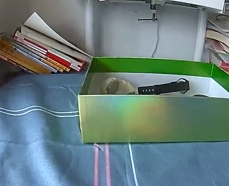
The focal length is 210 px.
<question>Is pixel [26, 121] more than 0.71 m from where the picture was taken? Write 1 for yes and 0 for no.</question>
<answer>0</answer>
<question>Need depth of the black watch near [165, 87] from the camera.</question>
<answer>Approx. 0.424 m</answer>
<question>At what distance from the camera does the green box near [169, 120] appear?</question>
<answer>Approx. 0.267 m</answer>
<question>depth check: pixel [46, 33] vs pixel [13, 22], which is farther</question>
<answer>Pixel [13, 22]</answer>
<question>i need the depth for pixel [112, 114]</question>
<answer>Approx. 0.263 m</answer>
